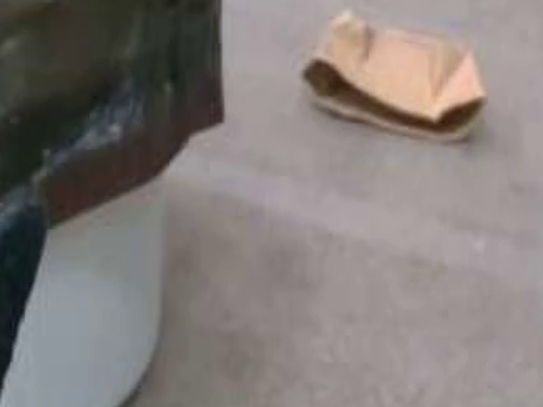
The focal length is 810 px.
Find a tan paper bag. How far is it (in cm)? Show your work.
Pixel: (409, 83)
Endpoints: (313, 55), (484, 104)
Size in pixels = sqrt((484 - 313)^2 + (104 - 55)^2) = 178 px
Actual size ≈ 18.7 cm
Distance = focal length * actual size / size in pixels = 810 * 18.7 / 178 = 85.1 cm
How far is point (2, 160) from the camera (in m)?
0.36
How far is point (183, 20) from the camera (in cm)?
41.7
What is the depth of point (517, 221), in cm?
75.7
